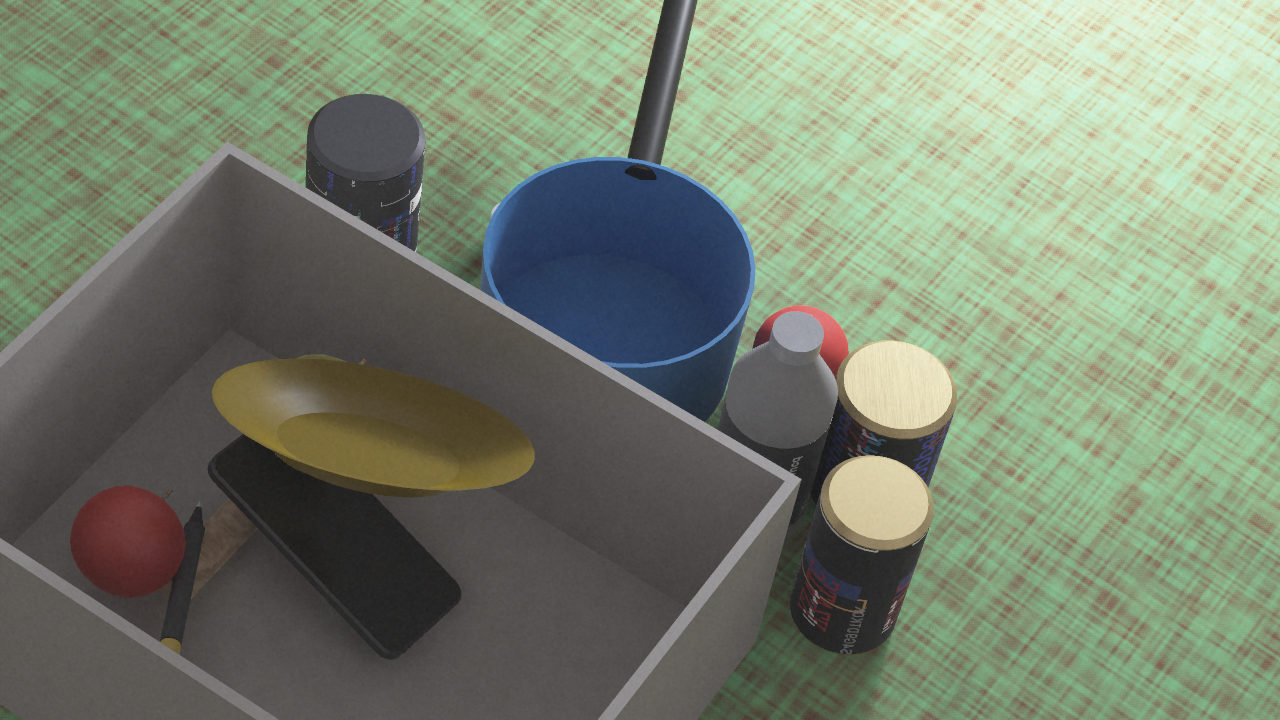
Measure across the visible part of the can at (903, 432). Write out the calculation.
Real span ≈ 6.8 cm
Endpoints: (832, 417), (943, 441)
Apparent span = sqrt((943 - 832)^2 + (441 - 417)^2) = 114 px
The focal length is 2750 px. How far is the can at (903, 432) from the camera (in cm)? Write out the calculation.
Distance = focal length * real span / apparent span = 2750 * 6.8 / 114 = 164.0 cm
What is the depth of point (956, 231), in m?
1.877
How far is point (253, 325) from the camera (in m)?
1.731
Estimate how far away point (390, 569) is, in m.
1.622
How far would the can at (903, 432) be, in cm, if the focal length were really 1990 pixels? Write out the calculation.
Distance = focal length * real span / apparent span = 1990 * 6.8 / 114 = 118.7 cm
